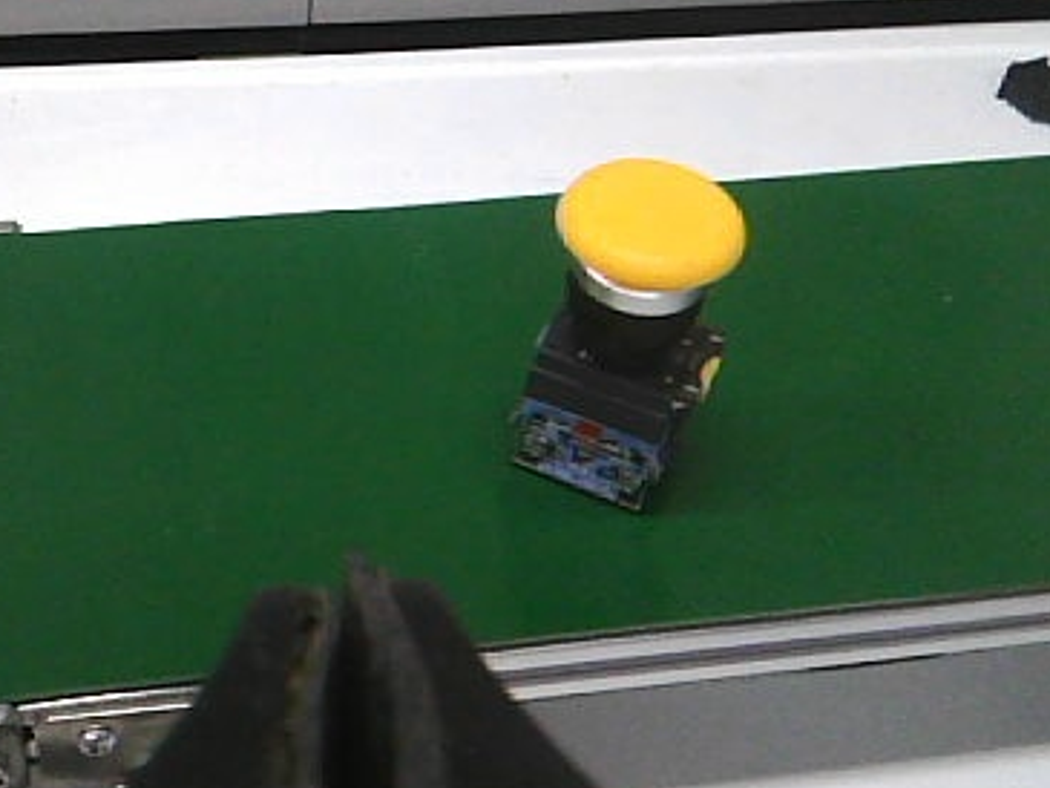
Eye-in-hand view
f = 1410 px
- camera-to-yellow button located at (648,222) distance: 29 centimetres
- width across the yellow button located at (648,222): 4 centimetres
